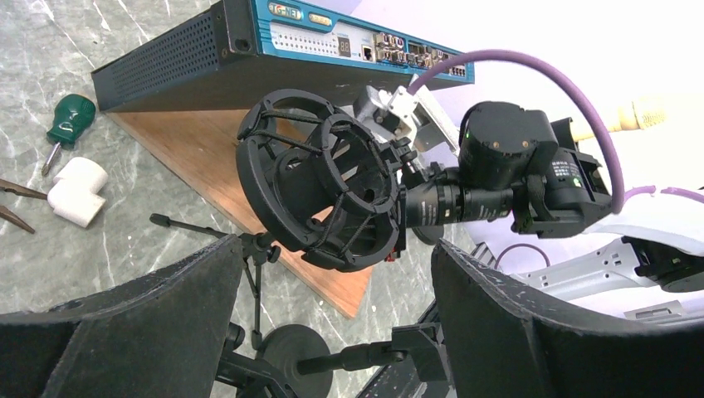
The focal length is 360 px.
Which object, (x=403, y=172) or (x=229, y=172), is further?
(x=229, y=172)

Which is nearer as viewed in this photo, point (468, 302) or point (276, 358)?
point (468, 302)

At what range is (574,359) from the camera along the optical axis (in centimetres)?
5.4

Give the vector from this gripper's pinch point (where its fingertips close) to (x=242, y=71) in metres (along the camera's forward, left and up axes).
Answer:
(0.130, 0.079, 0.119)

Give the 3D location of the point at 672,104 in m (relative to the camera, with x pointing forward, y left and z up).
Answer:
(0.653, -0.593, 0.179)

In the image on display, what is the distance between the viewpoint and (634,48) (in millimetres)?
662

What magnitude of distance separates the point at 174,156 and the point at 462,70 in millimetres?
430

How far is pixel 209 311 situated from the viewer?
0.114 meters

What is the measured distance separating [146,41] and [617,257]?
0.711 m

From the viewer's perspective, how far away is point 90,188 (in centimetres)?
36.1

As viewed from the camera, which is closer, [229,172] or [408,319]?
[229,172]

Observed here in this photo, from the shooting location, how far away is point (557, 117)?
0.764 meters

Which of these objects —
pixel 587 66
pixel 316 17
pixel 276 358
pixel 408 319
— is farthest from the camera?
pixel 587 66

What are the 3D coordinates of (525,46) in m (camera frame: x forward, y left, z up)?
(0.761, -0.373, 0.333)

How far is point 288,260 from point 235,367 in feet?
0.997

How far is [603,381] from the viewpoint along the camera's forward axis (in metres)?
0.052

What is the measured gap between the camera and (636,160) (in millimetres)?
709

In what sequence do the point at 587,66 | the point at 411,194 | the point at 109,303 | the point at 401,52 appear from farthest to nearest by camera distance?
the point at 587,66 → the point at 401,52 → the point at 411,194 → the point at 109,303

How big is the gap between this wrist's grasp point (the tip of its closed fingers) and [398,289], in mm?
525

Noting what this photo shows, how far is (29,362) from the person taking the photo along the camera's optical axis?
0.171 feet

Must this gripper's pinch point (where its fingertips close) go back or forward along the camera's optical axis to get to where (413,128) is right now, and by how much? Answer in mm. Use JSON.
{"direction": "forward", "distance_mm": 155}

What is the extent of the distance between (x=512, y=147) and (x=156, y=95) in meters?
0.323

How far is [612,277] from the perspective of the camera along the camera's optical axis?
0.466 meters

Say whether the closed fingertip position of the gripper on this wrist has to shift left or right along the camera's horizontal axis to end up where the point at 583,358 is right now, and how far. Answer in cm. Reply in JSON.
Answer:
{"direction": "right", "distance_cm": 4.0}

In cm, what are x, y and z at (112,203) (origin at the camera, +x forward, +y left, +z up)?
(39.5, 26.6, -0.3)

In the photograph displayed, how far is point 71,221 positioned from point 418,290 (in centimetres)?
54.6

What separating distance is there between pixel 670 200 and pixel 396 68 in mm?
312
